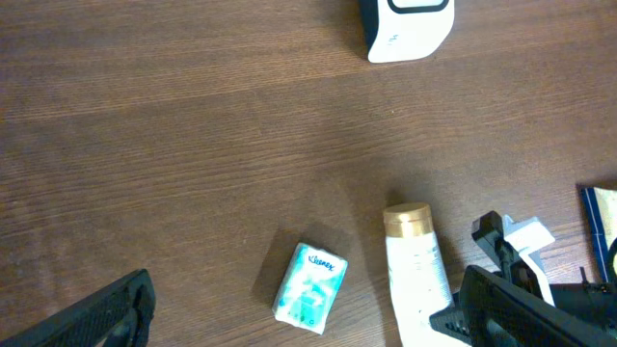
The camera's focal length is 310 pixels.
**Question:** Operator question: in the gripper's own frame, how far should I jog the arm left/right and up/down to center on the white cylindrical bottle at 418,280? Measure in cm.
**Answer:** 10.8 cm to the right, then 15.6 cm down.

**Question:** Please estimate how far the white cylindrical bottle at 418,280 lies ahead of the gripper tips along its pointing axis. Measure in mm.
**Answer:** ~159 mm.

